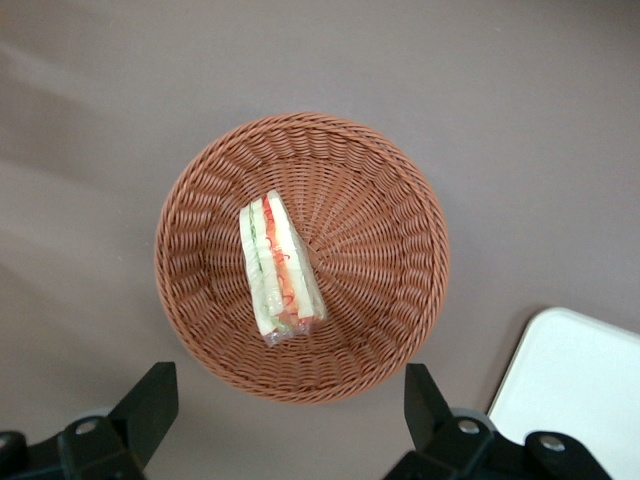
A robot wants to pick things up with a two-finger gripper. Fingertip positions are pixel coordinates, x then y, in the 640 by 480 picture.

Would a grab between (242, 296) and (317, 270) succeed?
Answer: Yes

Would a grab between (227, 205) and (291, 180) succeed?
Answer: No

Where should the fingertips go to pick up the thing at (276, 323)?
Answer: [[242, 295], [311, 262]]

